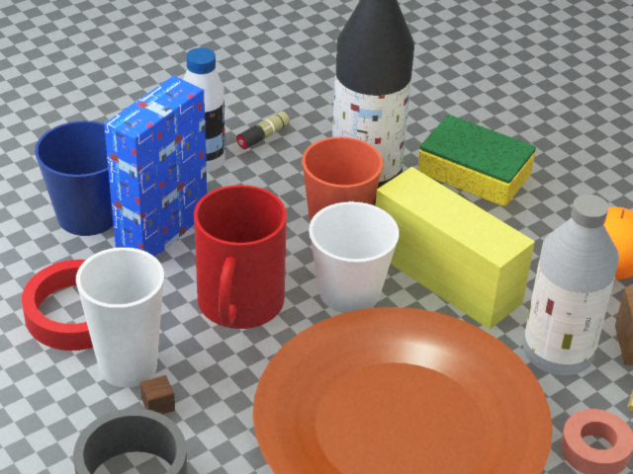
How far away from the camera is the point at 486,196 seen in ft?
4.626

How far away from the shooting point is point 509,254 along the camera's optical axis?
1230mm

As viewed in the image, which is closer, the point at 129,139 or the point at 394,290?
the point at 129,139

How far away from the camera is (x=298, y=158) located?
1458 mm

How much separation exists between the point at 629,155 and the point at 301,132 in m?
0.368

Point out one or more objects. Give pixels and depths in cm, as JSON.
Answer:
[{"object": "cup", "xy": [124, 325], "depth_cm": 113.5}, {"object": "cube", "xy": [157, 395], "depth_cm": 116.3}]

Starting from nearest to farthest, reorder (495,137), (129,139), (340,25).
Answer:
(129,139), (495,137), (340,25)

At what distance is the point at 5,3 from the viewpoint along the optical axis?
167.2cm

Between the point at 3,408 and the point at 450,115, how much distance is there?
1.926ft

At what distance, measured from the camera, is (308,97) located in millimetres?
1544

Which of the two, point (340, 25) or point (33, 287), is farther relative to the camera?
point (340, 25)

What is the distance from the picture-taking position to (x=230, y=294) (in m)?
1.231

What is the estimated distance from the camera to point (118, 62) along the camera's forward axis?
62.34 inches

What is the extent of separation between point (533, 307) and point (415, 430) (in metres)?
0.158

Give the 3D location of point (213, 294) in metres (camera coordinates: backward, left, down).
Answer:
(-1.241, 0.097, 0.054)

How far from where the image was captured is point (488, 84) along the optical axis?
1.575 metres

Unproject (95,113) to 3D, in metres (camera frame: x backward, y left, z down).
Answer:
(-1.507, 0.251, -0.141)

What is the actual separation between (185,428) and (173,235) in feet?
0.803
